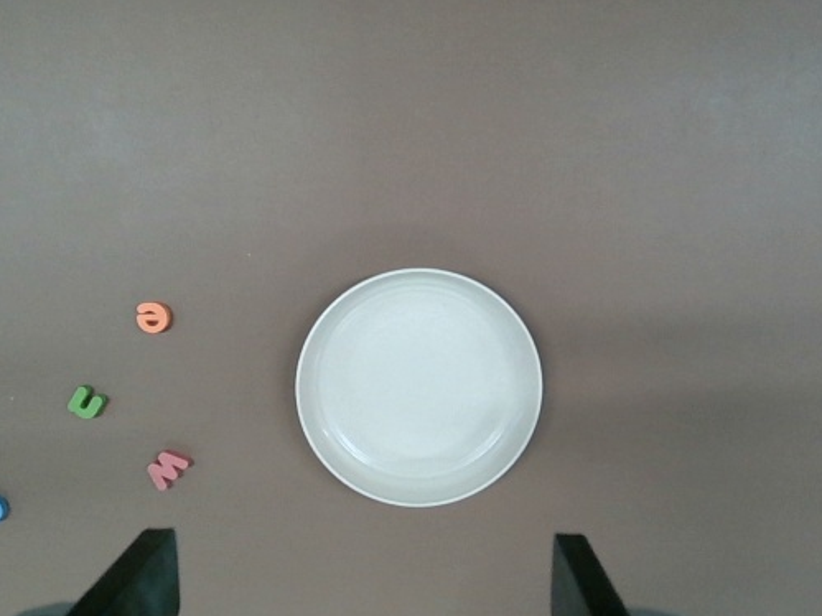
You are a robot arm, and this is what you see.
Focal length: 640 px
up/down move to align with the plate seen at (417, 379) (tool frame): 1.4 inches down.
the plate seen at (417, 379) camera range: 20.9 inches.
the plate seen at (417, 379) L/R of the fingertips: Right.
